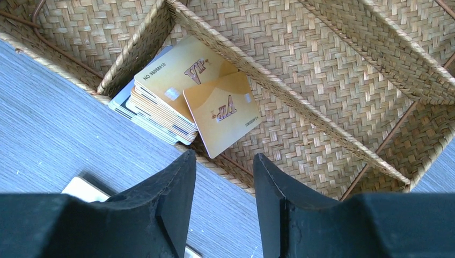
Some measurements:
The side-to-side move that centers the gripper on the wicker tray at (338, 100) is 118 mm to the right.
In the pointing direction, the distance still to close between the jaws and the wicker tray at (338, 100) is 95 mm.
